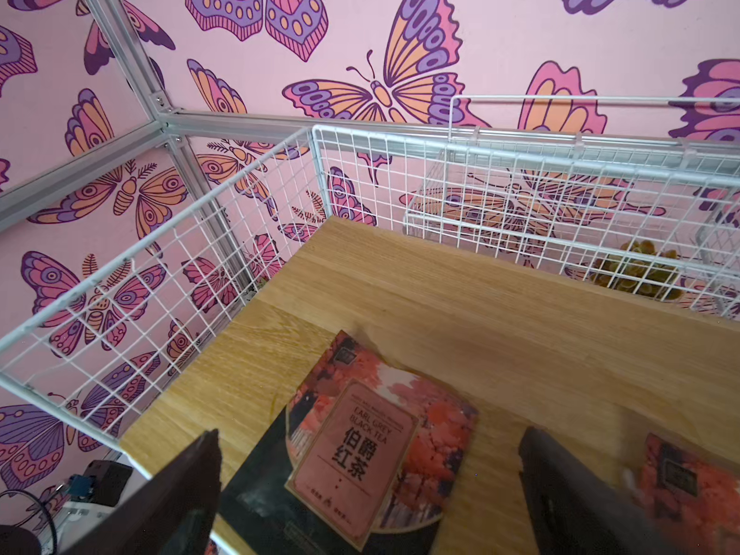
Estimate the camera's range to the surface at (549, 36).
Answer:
about 0.304 m
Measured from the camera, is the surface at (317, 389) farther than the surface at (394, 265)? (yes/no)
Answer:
no
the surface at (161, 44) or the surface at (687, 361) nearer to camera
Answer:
the surface at (687, 361)
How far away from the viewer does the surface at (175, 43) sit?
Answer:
about 0.472 m
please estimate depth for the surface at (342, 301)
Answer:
about 0.199 m
